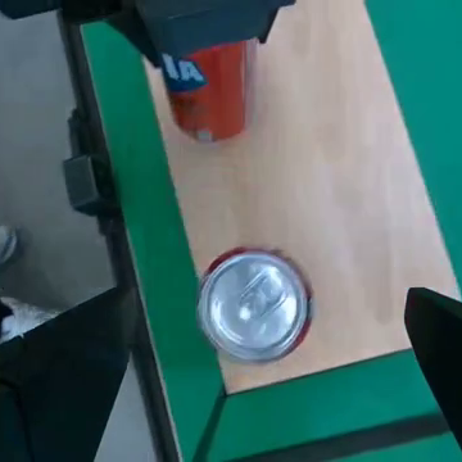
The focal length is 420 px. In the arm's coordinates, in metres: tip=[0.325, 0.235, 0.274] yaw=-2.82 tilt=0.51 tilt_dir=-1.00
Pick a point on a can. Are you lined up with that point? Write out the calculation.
Can: at (208, 76)
Going straight down, the gripper lands at: (280, 296)
Offset right in the image ≈ -0.041 m
Offset up in the image ≈ 0.130 m
Image right, in the arm's axes = (cos(yaw), sin(yaw)) = (cos(-2.82), sin(-2.82)) = (-0.949, -0.316)
Image up, in the arm's axes = (-sin(yaw), cos(yaw)) = (0.316, -0.949)
Move = offset right × image right + offset up × image up = -0.041 × (-0.949, -0.316) + 0.130 × (0.316, -0.949) = (0.080, -0.110) m
New position = tip + move = (0.325, 0.235) + (0.080, -0.110) = (0.405, 0.125) m
Length of the move = √(0.080² + (-0.110)²) = 0.136 m
Lined up (within 0.02 m)? 0.136 ≥ 0.02, so no
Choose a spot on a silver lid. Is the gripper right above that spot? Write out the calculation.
Silver lid: at (253, 303)
Going straight down, the gripper lands at: (280, 296)
Offset right in the image ≈ -0.014 m
Offset up in the image ≈ -0.004 m
Image right, in the arm's axes = (cos(yaw), sin(yaw)) = (cos(-2.82), sin(-2.82)) = (-0.949, -0.316)
Image up, in the arm's axes = (-sin(yaw), cos(yaw)) = (0.316, -0.949)
Move = offset right × image right + offset up × image up = -0.014 × (-0.949, -0.316) + (-0.004) × (0.316, -0.949) = (0.012, 0.008) m
New position = tip + move = (0.325, 0.235) + (0.012, 0.008) = (0.337, 0.243) m
Length of the move = √(0.012² + 0.008²) = 0.014 m
Lined up (within 0.02 m)? 0.014 < 0.02, so yes
